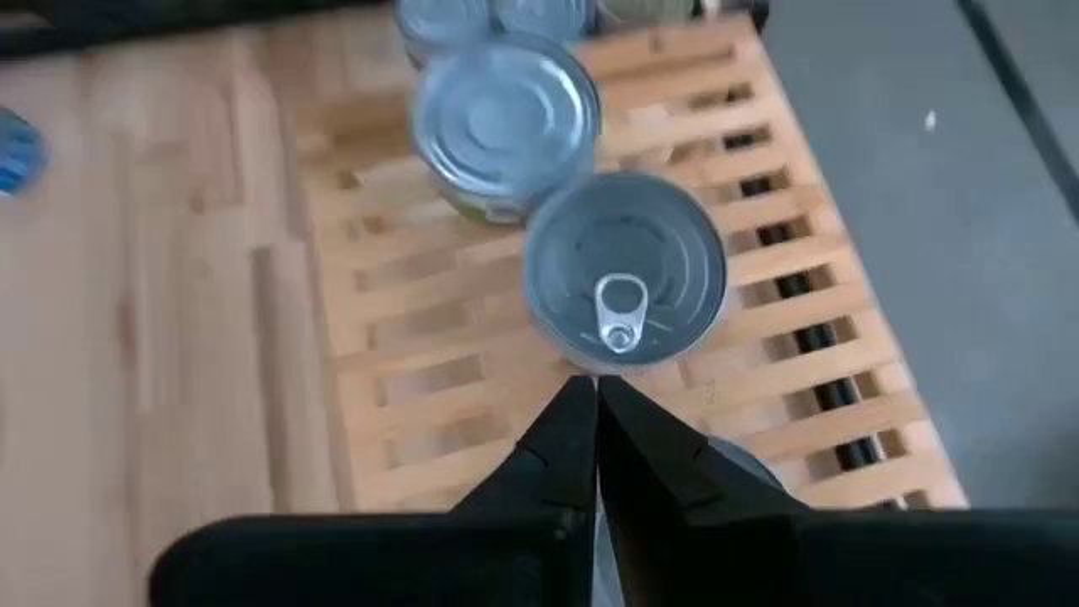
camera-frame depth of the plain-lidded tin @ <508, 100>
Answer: 244 millimeters.
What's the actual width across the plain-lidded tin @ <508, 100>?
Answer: 83 millimeters.
